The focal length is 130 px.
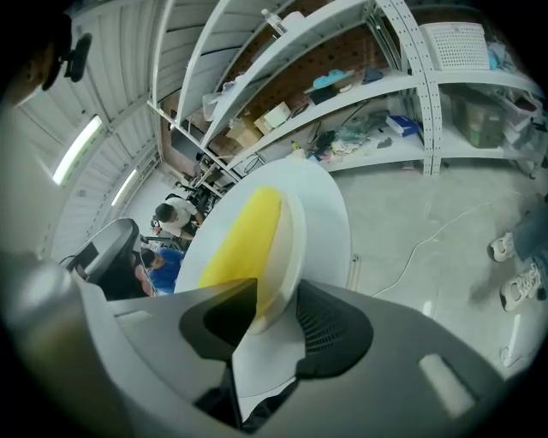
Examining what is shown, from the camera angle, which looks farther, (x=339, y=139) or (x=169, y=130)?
(x=169, y=130)

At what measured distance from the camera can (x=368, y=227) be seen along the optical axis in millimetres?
665

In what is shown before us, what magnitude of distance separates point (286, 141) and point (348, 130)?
2.582 ft

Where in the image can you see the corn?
[244,240]

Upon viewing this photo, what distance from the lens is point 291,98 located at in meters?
1.00

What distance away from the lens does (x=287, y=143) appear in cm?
143.8

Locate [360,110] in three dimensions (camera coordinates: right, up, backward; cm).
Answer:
(67.6, 85.0, -75.0)

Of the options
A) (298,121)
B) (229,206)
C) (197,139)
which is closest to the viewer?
(229,206)

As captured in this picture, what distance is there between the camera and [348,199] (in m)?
0.83

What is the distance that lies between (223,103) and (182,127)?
71.9cm

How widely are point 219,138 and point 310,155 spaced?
1652mm

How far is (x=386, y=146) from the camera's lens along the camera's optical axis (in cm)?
62.7

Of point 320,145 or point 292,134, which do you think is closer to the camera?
point 320,145

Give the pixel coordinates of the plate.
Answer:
(296, 231)

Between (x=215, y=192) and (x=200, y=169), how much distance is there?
0.59 meters

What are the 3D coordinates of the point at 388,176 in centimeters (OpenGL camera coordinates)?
(76.5, 27.8, -70.3)

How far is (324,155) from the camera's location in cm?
95.3

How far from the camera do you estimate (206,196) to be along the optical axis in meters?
2.47

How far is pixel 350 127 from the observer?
2.635ft
